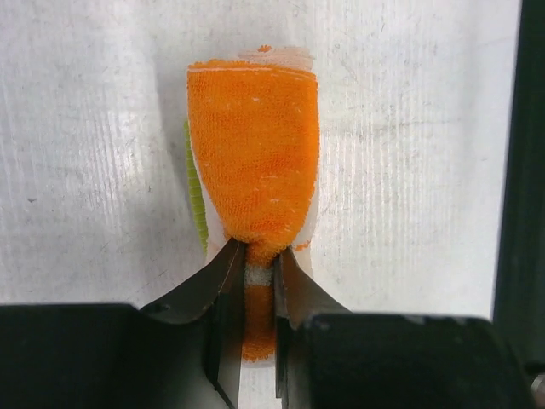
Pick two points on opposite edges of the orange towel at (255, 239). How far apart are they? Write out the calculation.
True span ≈ 10.9 cm
Endpoints: (251, 61), (258, 360)
Span in pixels = √((258 - 251)² + (360 - 61)²) = 299 px
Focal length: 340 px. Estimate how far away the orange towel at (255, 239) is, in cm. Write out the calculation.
Distance = focal length · true span / span in pixels = 340 · 10.9 / 299 = 12.4 cm
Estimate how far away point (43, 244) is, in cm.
14.8
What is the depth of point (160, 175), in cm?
15.7
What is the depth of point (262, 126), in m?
0.120
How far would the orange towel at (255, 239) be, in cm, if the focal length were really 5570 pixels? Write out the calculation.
Distance = focal length · true span / span in pixels = 5570 · 10.9 / 299 = 203.1 cm
